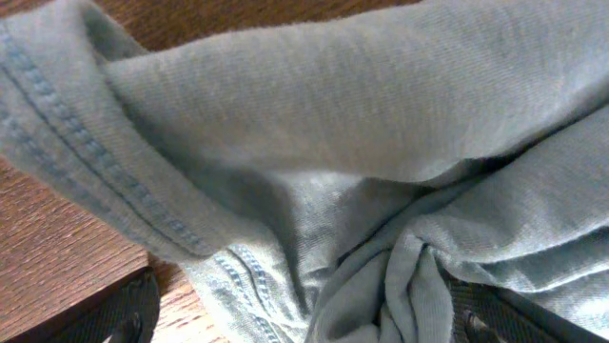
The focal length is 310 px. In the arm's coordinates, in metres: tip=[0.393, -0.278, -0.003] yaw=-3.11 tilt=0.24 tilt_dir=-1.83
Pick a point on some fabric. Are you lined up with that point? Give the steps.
Fabric: at (337, 160)
Going straight down, the gripper lands at: (302, 281)
Error right in the picture ≈ 0.006 m
Error up in the picture ≈ 0.041 m
Picture right, in the arm's axes = (cos(yaw), sin(yaw)) = (cos(-3.11), sin(-3.11)) = (-1.000, -0.032)
Picture up, in the arm's axes = (-sin(yaw), cos(yaw)) = (0.032, -1.000)
Move = error right * picture right + error up * picture up = 0.006 * (-1.000, -0.032) + 0.041 * (0.032, -1.000) = (-0.005, -0.041) m
Target = tip + move = (0.393, -0.278) + (-0.005, -0.041) = (0.388, -0.319) m
Length of the move = sqrt((-0.005)^2 + (-0.041)^2) = 0.041 m
Lined up (within 0.02 m)? 0.041 >= 0.02, so no
